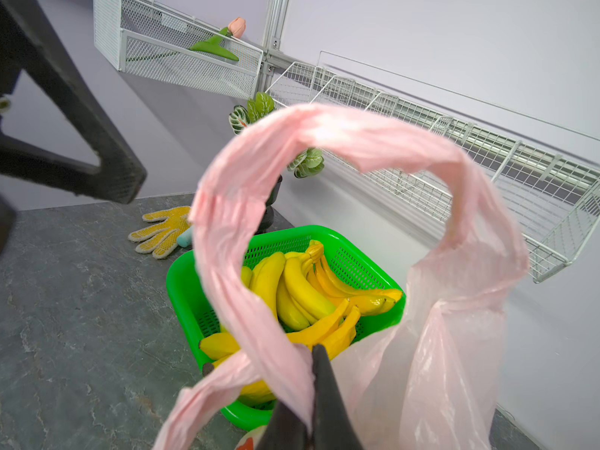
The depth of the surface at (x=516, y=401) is 17.8 inches.
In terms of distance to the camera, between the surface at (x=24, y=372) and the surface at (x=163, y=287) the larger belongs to the surface at (x=163, y=287).
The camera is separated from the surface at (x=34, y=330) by 13.5 inches.
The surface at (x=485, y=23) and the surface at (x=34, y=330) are 31.0 inches apart.
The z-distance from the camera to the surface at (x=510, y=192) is 16.2 inches.
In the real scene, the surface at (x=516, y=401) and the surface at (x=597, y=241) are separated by 11.5 inches, point to point.
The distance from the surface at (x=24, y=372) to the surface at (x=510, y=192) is 28.1 inches.
